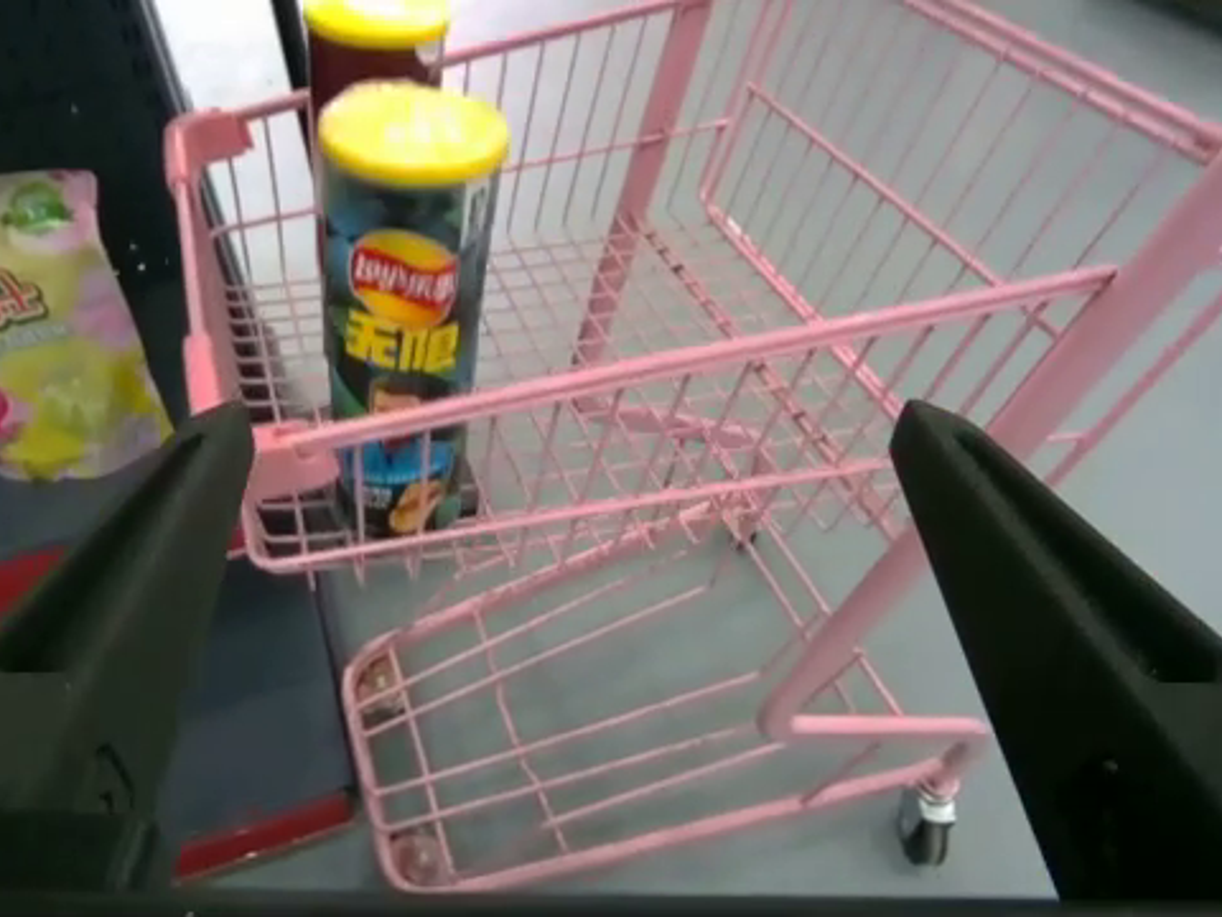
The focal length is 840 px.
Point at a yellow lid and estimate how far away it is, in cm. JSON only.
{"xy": [413, 136], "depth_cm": 28.3}
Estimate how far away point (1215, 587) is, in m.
1.183
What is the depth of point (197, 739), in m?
0.879
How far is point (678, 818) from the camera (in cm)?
92.8
